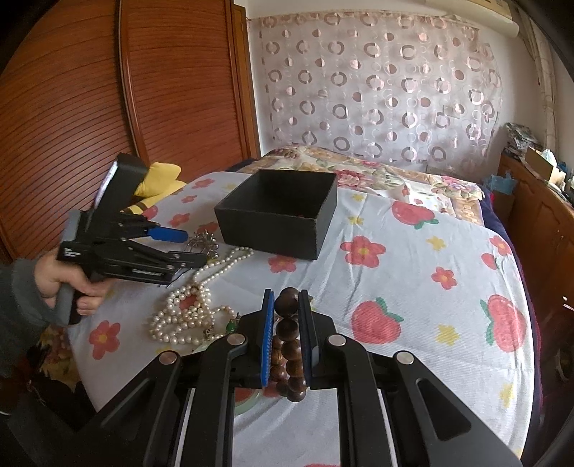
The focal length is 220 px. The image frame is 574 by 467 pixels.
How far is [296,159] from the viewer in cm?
124.2

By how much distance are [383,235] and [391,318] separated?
12.8cm

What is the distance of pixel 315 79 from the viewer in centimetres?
162.0

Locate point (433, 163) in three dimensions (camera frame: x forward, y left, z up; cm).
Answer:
(158.9, -134.5, 71.5)

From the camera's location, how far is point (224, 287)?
0.23 m

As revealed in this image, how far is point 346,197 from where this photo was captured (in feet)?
1.20

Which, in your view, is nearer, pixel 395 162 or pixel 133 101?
pixel 133 101

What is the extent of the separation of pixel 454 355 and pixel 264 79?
244.0 centimetres

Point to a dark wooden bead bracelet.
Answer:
(289, 345)

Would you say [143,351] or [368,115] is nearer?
[143,351]

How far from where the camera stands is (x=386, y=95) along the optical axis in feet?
4.73

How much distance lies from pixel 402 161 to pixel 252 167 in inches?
55.88

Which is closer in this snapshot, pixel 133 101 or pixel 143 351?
pixel 143 351

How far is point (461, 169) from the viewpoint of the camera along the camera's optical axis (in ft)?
4.78

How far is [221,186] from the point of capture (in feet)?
1.48

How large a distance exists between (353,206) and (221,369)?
0.32m

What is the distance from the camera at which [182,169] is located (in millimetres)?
956

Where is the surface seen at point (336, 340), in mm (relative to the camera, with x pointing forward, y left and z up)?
(78, -20, -38)
